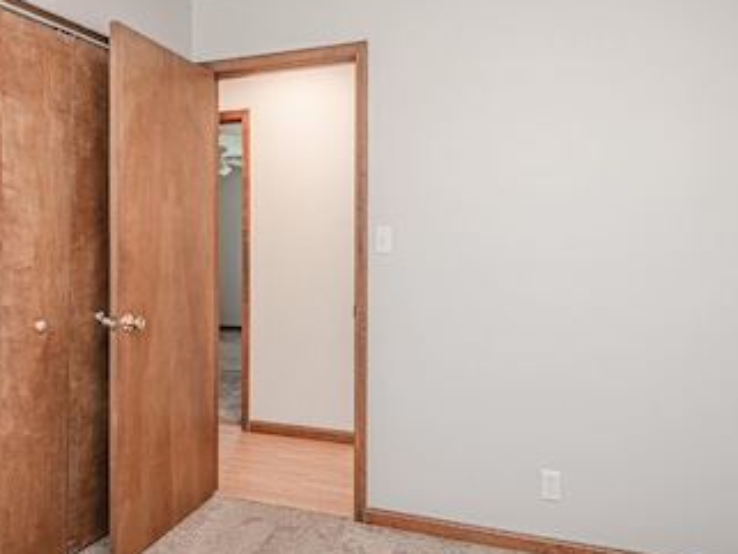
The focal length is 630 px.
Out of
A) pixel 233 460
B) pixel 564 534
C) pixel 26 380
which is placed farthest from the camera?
pixel 233 460

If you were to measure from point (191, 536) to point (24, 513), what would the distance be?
2.36 ft

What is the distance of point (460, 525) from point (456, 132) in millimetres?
1666

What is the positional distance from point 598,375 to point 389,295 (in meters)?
0.90

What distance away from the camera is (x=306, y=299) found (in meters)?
4.16

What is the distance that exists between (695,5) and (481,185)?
3.34 ft

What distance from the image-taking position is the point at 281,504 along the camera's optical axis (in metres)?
3.11

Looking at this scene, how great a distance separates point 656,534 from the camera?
2548 mm

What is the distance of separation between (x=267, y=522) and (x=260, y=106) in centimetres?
257

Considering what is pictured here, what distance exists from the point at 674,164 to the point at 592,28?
62 cm

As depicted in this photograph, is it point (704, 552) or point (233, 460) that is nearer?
point (704, 552)

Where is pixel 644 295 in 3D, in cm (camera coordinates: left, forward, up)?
(-105, 250, -6)

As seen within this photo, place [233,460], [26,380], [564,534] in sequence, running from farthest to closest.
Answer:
[233,460] → [564,534] → [26,380]

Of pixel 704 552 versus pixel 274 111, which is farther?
pixel 274 111

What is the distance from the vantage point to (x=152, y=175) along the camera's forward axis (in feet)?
8.38

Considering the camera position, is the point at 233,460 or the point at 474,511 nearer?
the point at 474,511

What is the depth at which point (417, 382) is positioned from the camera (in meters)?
2.82

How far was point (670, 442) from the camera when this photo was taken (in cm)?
251

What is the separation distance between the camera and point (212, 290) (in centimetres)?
311

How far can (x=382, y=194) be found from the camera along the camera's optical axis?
2.82 meters

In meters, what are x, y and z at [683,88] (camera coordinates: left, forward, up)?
(-1.17, 2.40, 0.72)

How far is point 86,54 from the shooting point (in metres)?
2.42

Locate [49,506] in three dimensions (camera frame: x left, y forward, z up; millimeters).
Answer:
(1209, 2377, -855)
